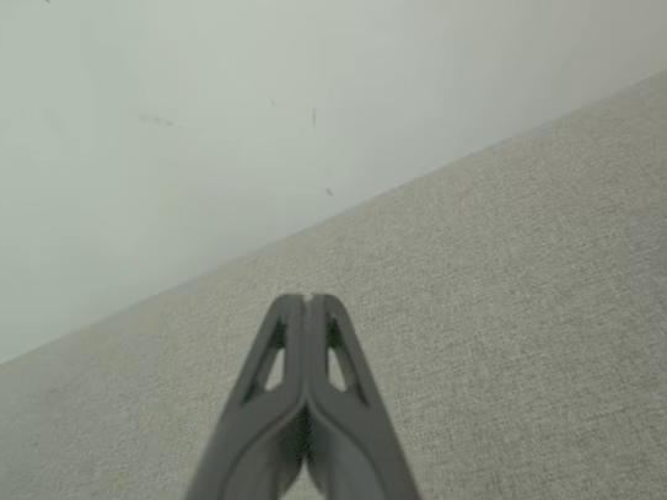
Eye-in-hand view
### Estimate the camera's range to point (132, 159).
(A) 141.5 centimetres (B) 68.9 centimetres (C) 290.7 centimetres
B

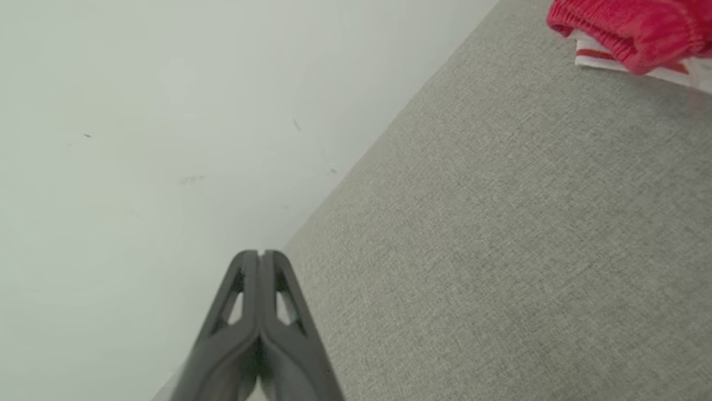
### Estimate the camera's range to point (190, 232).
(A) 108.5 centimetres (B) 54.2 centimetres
B

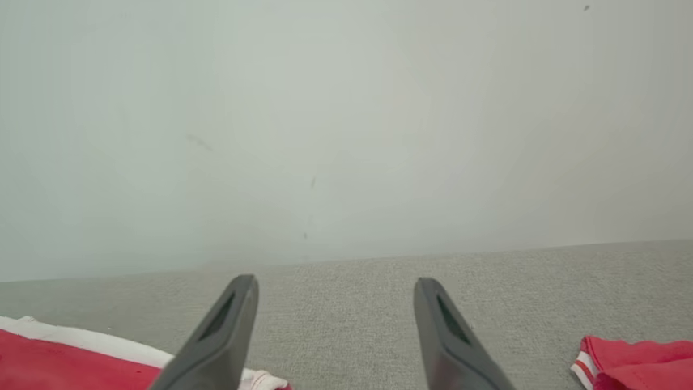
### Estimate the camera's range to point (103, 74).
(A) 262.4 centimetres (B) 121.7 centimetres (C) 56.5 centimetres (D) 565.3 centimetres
C

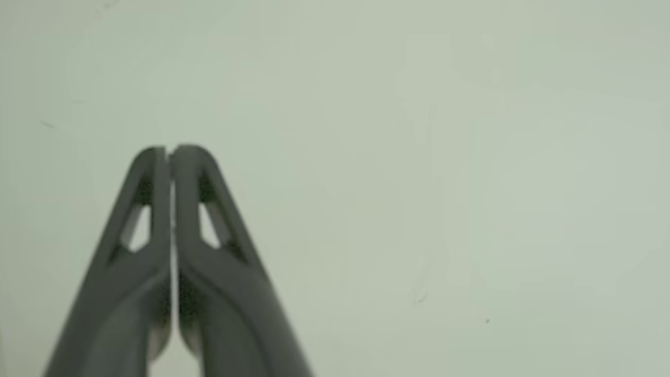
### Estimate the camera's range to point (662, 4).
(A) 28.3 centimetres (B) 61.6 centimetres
B

